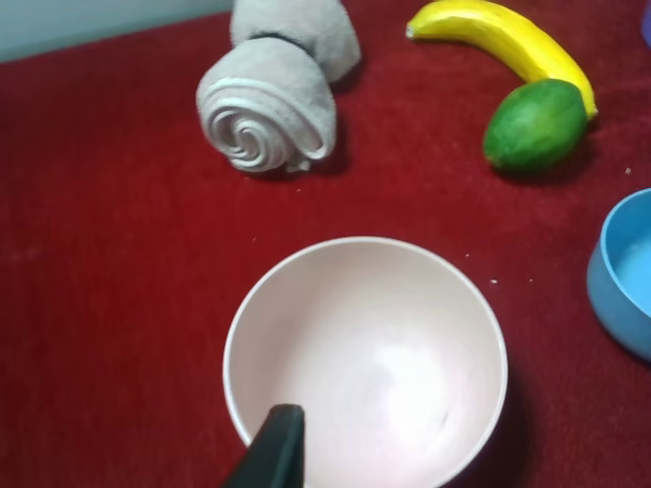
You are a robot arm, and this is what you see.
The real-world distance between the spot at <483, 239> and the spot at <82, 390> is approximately 10.9 inches.
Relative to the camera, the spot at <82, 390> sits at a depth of 14.8 inches.
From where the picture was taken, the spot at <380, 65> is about 21.0 inches away.
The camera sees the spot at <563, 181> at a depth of 17.8 inches.
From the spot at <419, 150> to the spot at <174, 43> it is 9.9 inches.
